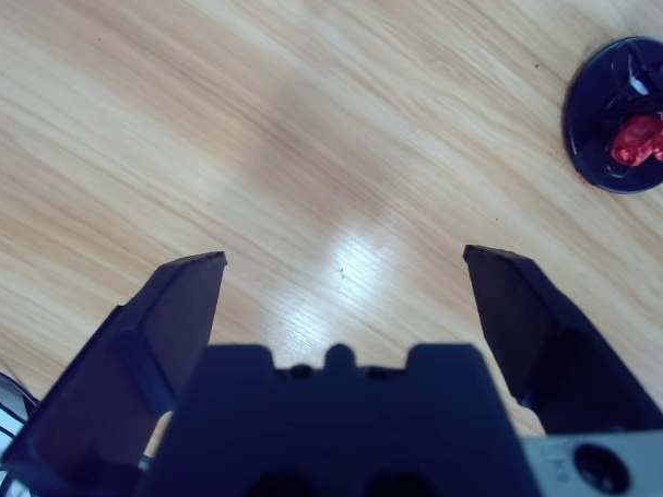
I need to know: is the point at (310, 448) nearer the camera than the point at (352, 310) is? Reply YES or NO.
YES

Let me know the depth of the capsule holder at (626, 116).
216 millimeters

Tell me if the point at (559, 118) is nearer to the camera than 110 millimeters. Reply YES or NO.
NO

